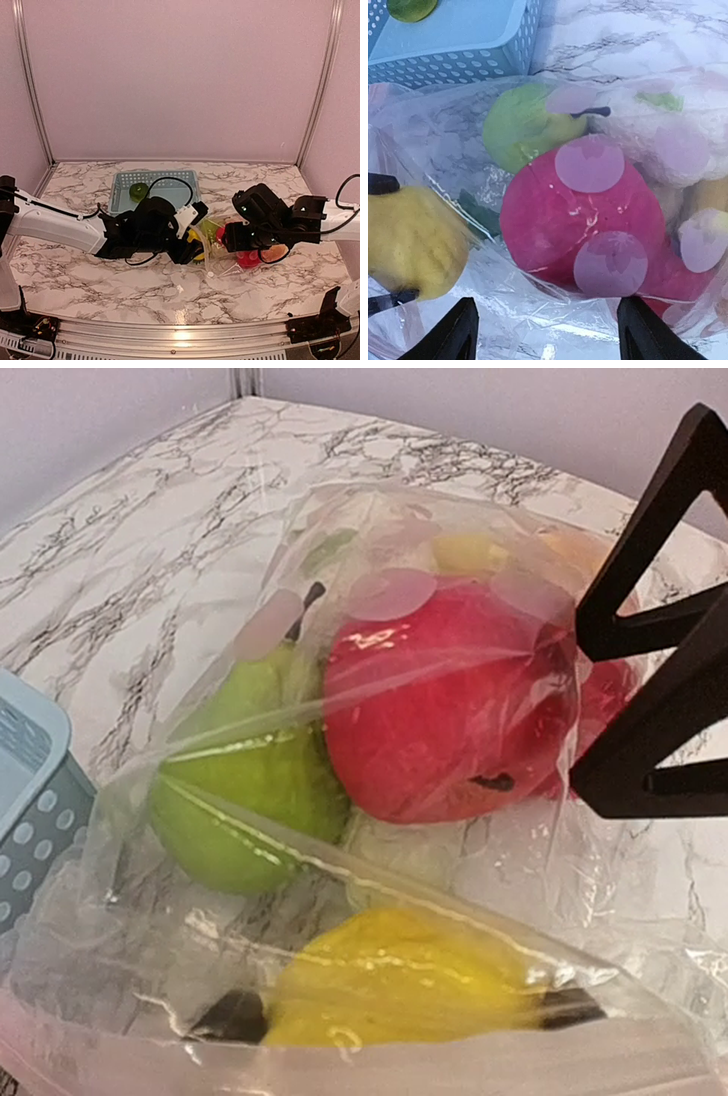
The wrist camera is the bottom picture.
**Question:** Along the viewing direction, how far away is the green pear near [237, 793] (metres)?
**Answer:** ~0.146 m.

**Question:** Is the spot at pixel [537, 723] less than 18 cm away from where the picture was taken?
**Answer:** Yes.

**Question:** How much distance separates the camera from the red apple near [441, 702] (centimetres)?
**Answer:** ~11.9 cm.

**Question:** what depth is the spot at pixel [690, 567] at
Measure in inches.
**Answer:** ~14.3 in.

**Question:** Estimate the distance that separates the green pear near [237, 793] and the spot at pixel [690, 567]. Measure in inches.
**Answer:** ~16.4 in.

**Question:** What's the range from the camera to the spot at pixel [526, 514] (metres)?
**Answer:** ~0.364 m.

